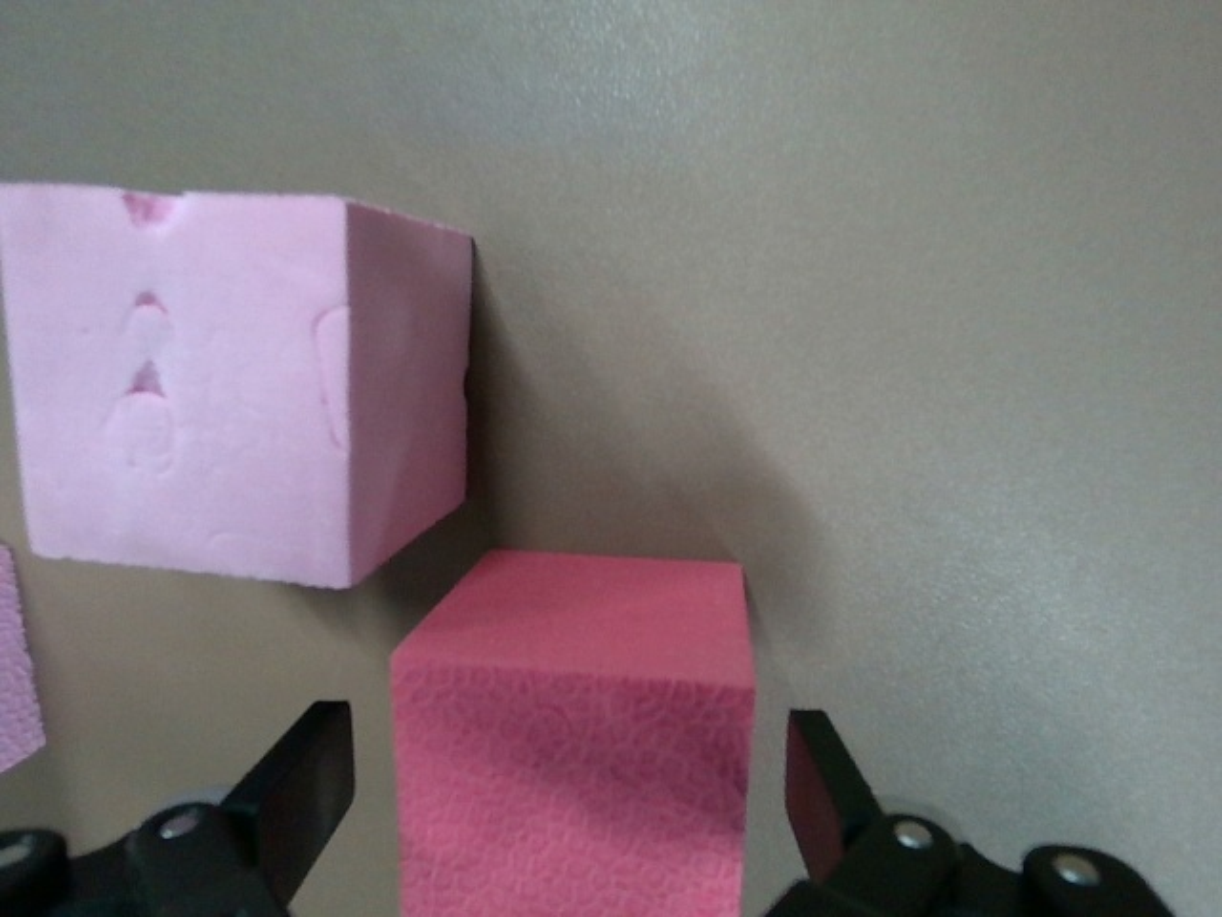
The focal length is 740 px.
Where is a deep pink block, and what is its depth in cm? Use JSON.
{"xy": [575, 734], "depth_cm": 11.9}
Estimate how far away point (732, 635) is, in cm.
13.4
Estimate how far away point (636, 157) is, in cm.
15.9
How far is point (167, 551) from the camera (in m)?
0.123
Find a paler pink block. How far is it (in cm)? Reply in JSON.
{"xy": [231, 409], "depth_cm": 11.7}
